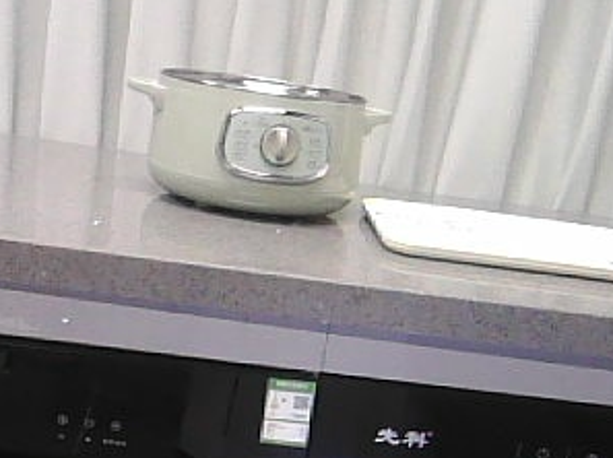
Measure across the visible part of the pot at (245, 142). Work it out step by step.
Real span: about 23.0 cm
Edges: (153, 131), (360, 157)
Apparent span = sqrt((360 - 153)^2 + (157 - 131)^2) = 209 px
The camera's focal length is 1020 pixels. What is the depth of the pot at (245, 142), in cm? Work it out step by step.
Distance from the camera = focal length * real span / apparent span = 1020 * 23.0 / 209 = 112.2 cm
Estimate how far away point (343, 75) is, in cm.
146.0
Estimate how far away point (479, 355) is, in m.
0.932
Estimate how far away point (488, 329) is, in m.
0.912
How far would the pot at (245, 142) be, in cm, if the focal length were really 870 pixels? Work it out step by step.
Distance from the camera = focal length * real span / apparent span = 870 * 23.0 / 209 = 95.7 cm
